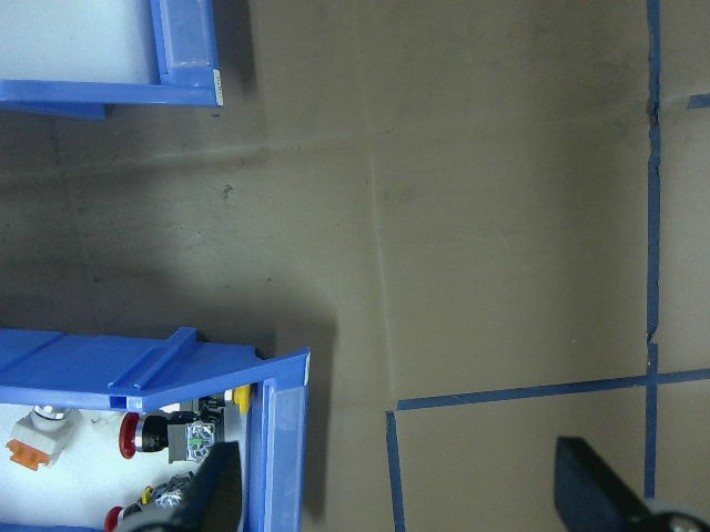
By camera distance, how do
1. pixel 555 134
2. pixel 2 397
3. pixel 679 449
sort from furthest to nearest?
pixel 679 449
pixel 555 134
pixel 2 397

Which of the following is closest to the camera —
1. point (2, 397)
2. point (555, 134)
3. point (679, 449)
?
point (2, 397)

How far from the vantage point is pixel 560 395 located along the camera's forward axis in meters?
0.47

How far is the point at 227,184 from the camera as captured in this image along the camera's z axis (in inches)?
16.94

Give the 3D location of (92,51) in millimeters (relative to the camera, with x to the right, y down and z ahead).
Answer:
(-199, -160, 381)

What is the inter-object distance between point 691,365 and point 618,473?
4.81 inches

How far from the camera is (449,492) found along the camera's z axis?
19.15 inches

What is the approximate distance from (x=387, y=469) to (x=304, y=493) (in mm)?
83

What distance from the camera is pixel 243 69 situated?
0.41m

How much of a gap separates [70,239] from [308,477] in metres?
0.30

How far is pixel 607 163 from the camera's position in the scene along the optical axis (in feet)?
1.40

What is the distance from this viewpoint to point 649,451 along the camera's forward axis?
478 millimetres

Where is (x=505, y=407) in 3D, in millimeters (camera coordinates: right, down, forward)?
(133, 130, 469)

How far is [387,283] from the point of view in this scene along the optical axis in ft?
1.47

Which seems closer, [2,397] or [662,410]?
[2,397]

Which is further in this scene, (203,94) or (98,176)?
(98,176)

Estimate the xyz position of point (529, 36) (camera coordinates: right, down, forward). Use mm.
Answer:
(135, -182, 406)

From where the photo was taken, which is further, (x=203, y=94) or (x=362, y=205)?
(x=362, y=205)

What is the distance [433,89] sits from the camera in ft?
1.36

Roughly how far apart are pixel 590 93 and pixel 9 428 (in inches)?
22.89

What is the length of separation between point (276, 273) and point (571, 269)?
255 mm

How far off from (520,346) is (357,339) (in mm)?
146

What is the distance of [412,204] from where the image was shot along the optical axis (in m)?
0.43
